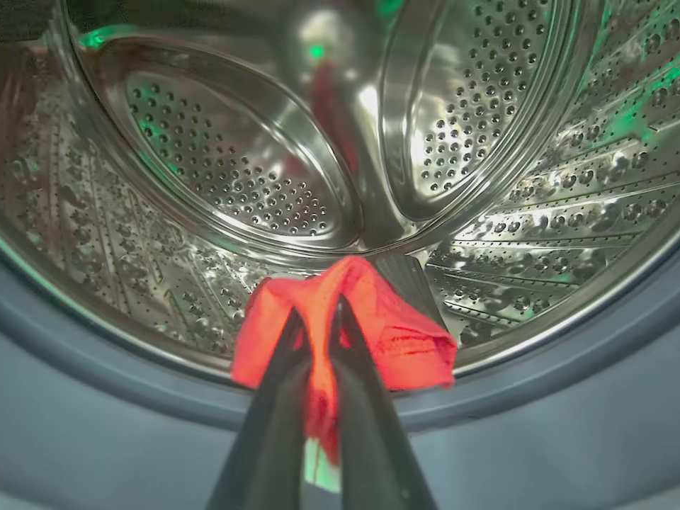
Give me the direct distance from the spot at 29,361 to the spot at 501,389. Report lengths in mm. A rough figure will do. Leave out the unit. 223
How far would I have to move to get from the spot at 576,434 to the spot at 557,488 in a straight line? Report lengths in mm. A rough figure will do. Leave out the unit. 22
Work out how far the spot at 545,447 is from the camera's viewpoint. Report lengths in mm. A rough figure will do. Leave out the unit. 147
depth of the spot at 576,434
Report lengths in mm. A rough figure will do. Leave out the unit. 143
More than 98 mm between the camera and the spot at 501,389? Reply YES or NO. YES
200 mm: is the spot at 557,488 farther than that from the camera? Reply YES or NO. NO
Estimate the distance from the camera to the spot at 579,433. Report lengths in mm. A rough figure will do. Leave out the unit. 143
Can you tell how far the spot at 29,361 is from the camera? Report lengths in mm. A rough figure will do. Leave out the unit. 145
